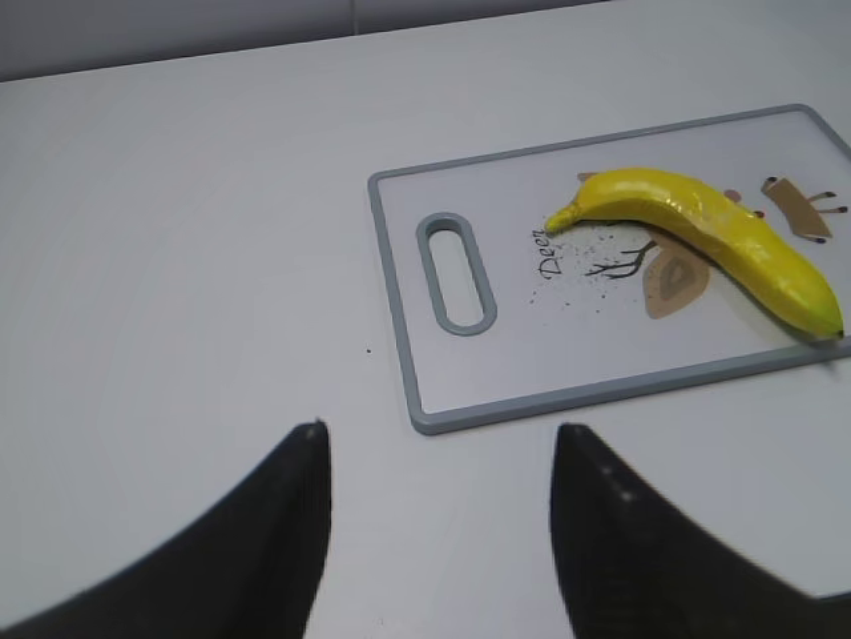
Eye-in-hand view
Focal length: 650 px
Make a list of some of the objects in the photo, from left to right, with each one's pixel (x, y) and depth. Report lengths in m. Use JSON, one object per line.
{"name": "white cutting board", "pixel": [561, 334], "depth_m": 0.407}
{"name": "yellow banana", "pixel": [742, 244], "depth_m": 0.407}

